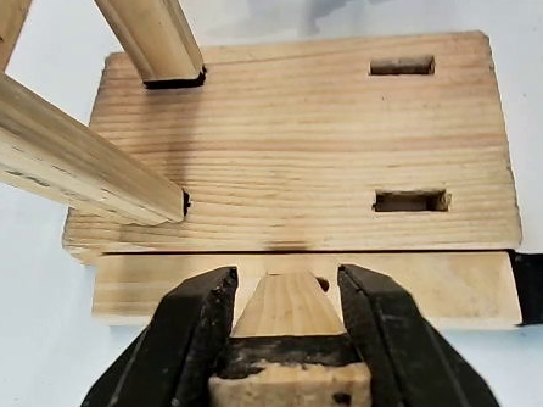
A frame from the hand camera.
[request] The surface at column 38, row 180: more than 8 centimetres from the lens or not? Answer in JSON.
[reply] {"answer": true}
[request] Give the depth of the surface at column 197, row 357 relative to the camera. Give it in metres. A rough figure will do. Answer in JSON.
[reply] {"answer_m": 0.06}
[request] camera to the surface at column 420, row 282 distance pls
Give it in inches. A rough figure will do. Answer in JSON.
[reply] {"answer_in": 6}
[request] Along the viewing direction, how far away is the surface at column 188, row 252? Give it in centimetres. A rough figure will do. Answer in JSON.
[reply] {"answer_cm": 18}
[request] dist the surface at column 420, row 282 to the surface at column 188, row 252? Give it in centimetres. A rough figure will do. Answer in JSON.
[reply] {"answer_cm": 11}
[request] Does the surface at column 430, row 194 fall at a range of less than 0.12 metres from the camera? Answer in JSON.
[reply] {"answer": false}
